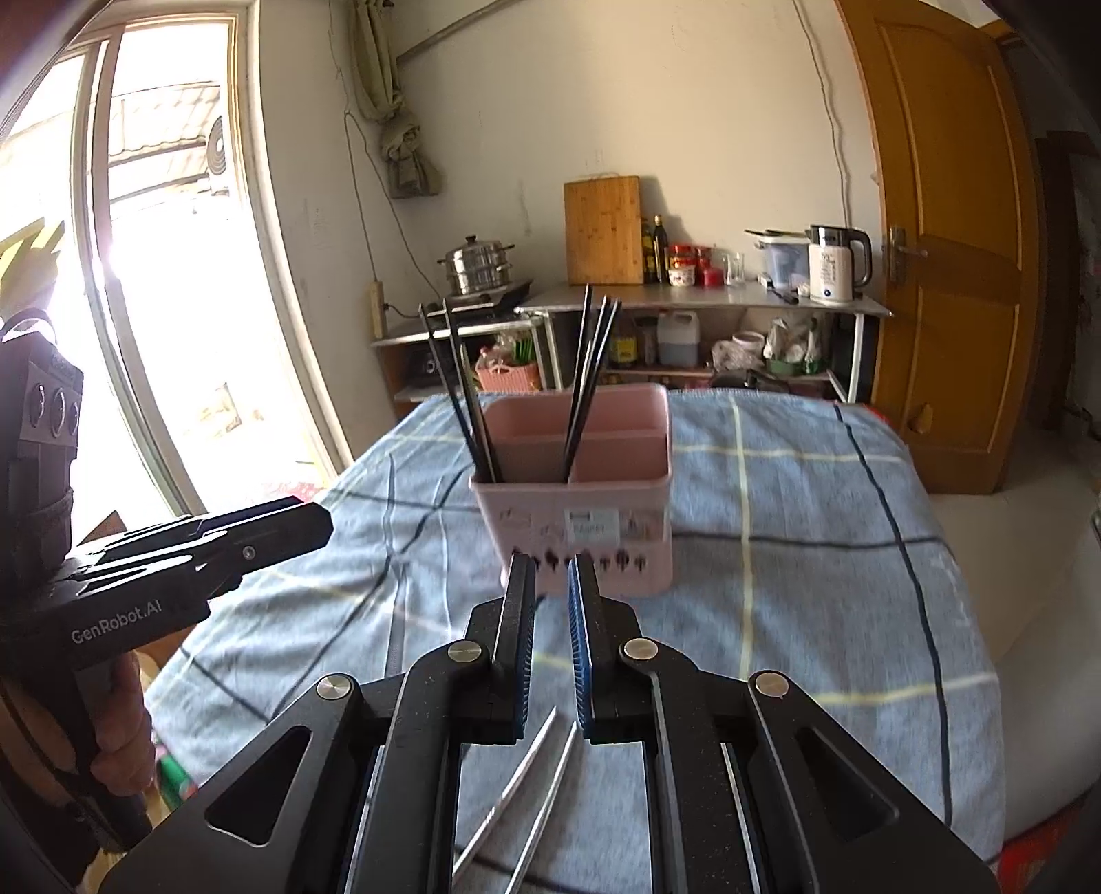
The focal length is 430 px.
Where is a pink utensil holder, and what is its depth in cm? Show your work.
Pixel: (610, 514)
Opposite edges: (476, 498), (669, 488)
Size in the image = sqrt((669 - 476)**2 + (498 - 488)**2) = 193 px
Physical size ~ 13.9 cm
Distance from the camera = focal length * physical size / size in the image = 430 * 13.9 / 193 = 31.0 cm
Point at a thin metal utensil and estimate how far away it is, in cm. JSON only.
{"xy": [529, 758], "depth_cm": 22.2}
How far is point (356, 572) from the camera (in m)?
0.40
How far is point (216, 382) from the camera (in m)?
3.06
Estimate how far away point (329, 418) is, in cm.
148.9
